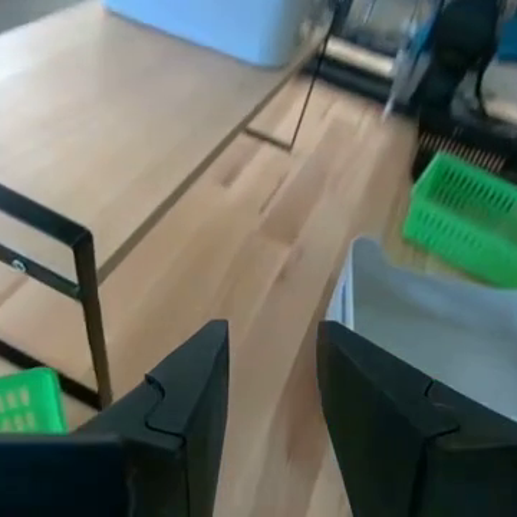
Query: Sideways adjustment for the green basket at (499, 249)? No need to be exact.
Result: 24 centimeters right
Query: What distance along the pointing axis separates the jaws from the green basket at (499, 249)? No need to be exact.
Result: 33 centimeters
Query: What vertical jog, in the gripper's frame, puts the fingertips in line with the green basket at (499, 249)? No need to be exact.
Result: 9 centimeters down
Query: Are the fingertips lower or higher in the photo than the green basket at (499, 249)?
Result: lower
